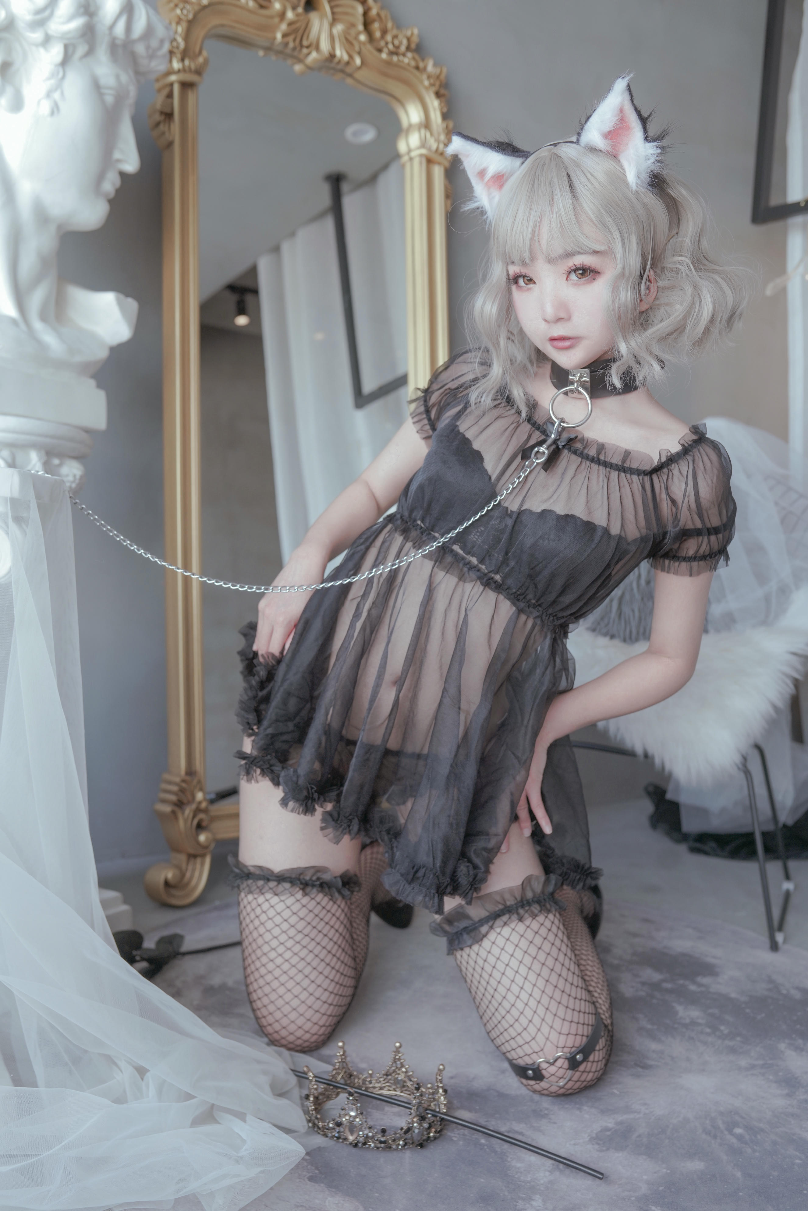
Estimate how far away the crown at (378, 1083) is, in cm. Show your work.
Opposite edges: (305, 1098), (446, 1098)
Real size: about 15.6 cm
Size in pixels = 446 - 305 = 141 px
Focal length: about 1180 px
Depth = focal length * real size / size in pixels = 1180 * 15.6 / 141 = 130.6 cm
